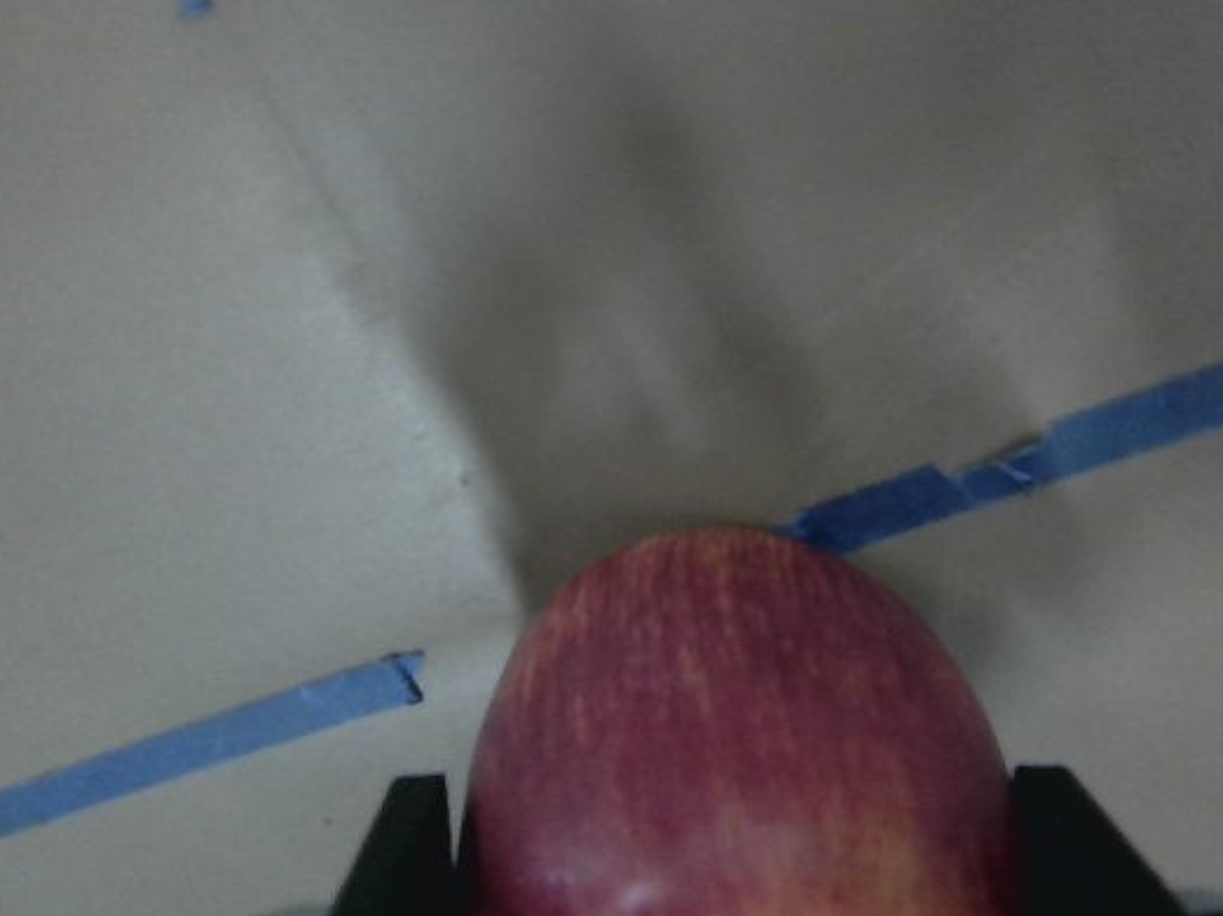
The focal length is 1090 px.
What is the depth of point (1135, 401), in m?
0.147
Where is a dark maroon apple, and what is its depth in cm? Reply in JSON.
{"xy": [741, 767], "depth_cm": 11.9}
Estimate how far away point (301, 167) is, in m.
0.139
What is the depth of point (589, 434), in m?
0.155
